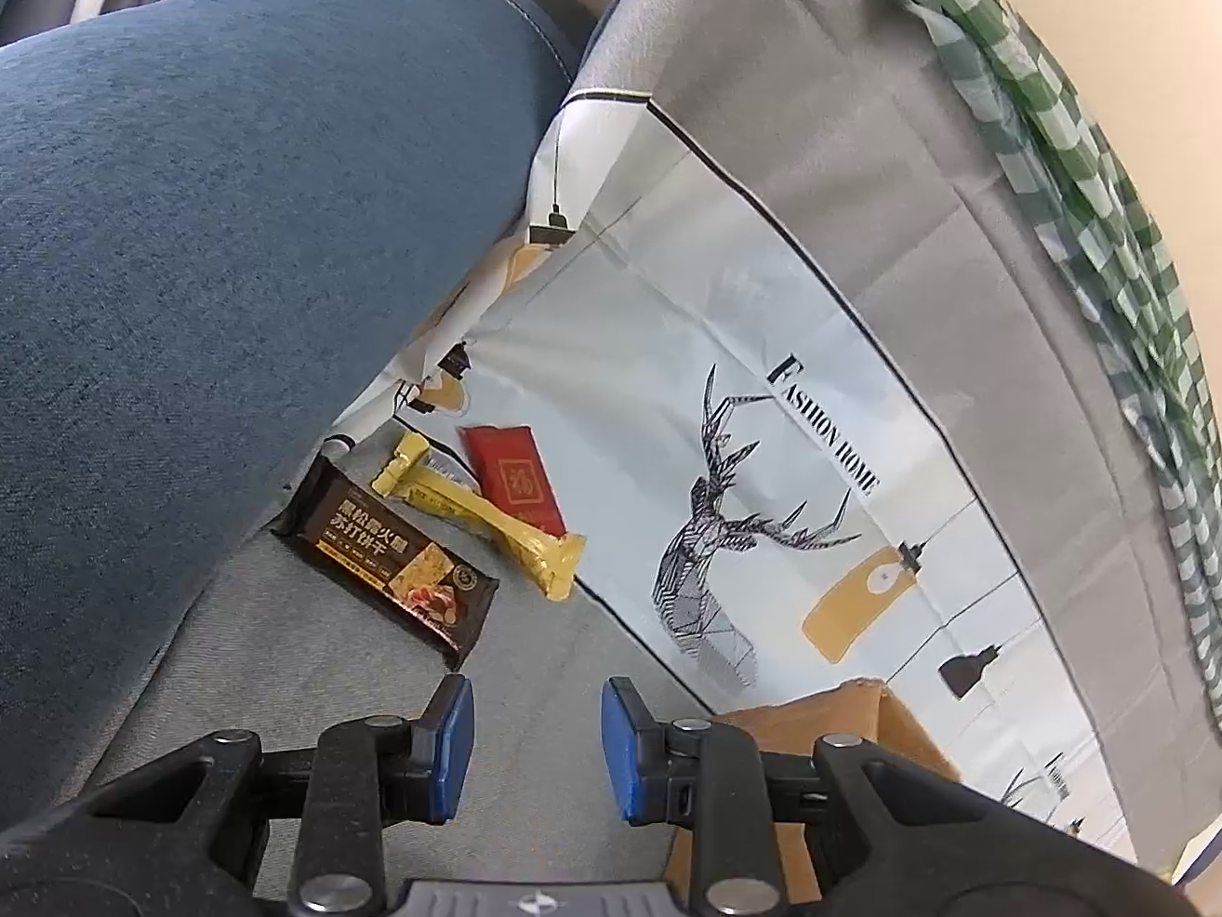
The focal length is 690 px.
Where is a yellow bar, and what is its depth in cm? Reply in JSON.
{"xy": [484, 519], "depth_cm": 35.6}
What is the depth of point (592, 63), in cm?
31.9
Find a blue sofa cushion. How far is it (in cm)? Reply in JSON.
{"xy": [98, 277], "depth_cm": 12.6}
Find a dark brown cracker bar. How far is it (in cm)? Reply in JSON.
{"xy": [395, 556], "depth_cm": 33.2}
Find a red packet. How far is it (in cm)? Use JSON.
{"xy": [513, 477], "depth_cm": 41.1}
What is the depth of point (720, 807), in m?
0.076
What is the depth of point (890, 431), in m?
0.491
